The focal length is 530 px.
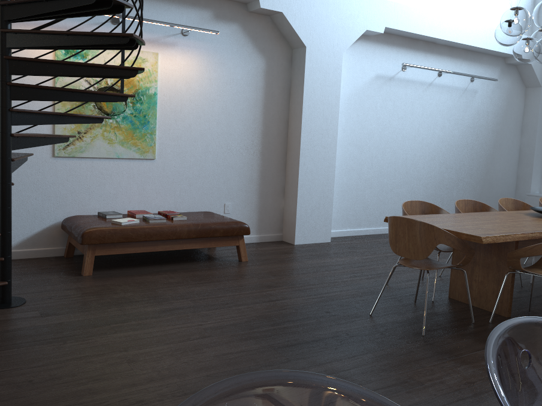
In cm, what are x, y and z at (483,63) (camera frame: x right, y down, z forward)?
(360, -237, 897)

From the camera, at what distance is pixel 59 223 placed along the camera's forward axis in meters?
5.65

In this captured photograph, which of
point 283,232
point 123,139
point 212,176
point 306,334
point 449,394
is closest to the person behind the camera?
point 449,394

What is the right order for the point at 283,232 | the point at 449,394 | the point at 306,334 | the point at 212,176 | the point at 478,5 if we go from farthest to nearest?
the point at 478,5 > the point at 283,232 > the point at 212,176 > the point at 306,334 > the point at 449,394

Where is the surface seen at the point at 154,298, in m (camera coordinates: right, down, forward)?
(-0.97, 0.79, 4.42)

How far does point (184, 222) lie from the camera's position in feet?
18.1

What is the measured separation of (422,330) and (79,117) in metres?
3.26

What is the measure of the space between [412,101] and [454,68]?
1087mm

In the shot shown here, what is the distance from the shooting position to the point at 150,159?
609cm

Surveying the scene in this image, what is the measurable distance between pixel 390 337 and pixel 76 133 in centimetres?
382

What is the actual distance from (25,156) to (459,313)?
3.87 meters

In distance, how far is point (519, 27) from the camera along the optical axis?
170 inches

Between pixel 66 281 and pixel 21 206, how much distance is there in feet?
3.88

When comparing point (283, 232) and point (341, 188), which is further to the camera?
point (341, 188)

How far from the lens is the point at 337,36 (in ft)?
22.6

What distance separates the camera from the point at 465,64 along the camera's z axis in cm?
874

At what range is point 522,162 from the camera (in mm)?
9793

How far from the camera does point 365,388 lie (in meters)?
0.84

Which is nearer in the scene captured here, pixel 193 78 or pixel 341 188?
pixel 193 78

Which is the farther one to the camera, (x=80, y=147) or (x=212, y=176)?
(x=212, y=176)

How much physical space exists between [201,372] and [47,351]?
98 centimetres

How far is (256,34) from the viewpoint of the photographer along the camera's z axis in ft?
21.7

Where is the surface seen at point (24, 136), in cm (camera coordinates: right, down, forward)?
(-190, -52, 409)
